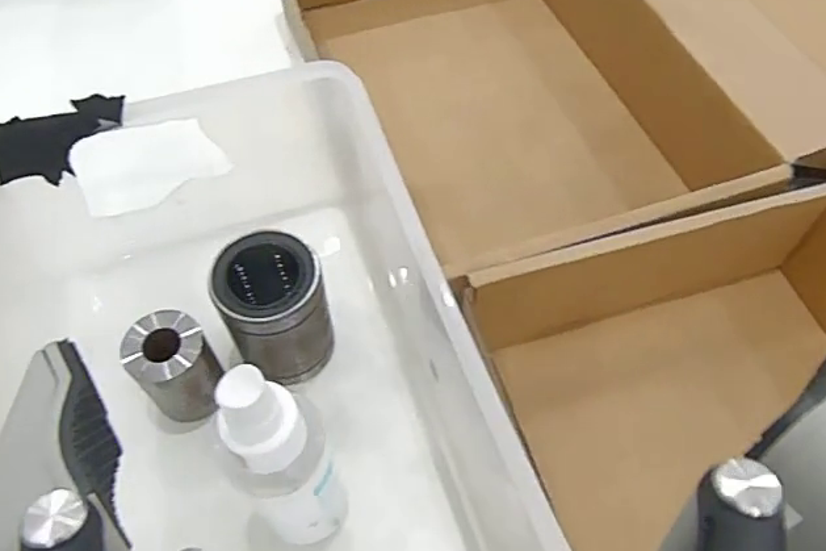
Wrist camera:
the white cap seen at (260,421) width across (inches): 1.1
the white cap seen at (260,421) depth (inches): 8.6
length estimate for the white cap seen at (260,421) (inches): 1.6
